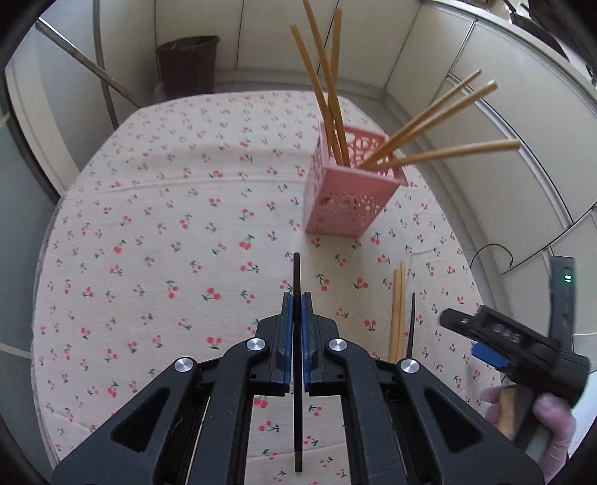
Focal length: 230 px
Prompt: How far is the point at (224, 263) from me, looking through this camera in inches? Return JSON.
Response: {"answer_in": 8.6}

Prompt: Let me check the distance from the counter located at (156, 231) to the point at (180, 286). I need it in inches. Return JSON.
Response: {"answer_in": 2.8}

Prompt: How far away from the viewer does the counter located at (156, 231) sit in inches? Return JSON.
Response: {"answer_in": 8.7}

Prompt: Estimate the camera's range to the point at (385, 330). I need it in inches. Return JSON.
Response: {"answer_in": 8.5}

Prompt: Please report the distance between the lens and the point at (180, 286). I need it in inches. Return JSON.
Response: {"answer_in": 7.8}

